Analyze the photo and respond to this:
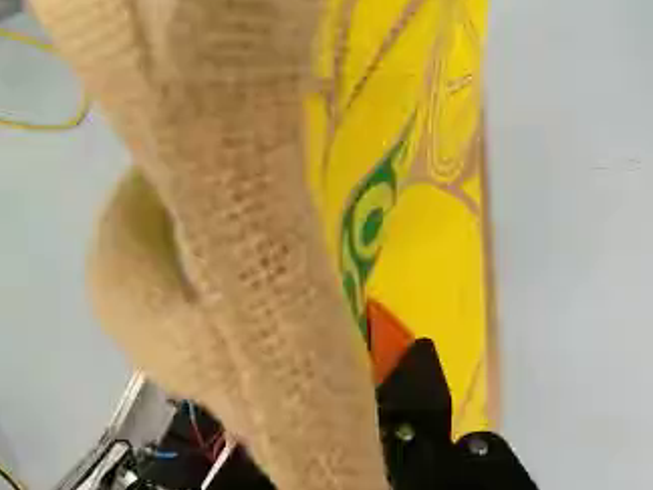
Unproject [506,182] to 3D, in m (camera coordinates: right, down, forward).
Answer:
(0.432, -0.149, 1.108)

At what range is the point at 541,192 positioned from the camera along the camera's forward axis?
1099mm

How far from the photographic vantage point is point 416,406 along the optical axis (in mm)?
138

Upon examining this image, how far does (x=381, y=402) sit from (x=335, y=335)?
62 millimetres

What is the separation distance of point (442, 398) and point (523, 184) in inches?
42.16

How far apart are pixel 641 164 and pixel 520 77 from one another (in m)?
0.344

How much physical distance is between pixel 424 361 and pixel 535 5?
1.092 m

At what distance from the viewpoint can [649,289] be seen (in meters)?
1.101

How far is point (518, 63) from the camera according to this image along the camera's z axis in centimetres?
103.2

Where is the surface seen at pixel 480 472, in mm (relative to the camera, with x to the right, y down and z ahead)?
(38, 56, 114)

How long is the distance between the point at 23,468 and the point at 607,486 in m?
1.790

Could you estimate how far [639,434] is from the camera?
3.943 ft

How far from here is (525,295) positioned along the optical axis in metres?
1.171

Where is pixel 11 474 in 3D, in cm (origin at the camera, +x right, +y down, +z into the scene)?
(-101.9, 74.8, 165.0)

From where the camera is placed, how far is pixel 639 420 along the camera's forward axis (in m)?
1.192

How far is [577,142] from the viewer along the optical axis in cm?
105.2

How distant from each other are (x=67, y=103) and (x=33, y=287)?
1.746ft

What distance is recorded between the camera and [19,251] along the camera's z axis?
1.410 m
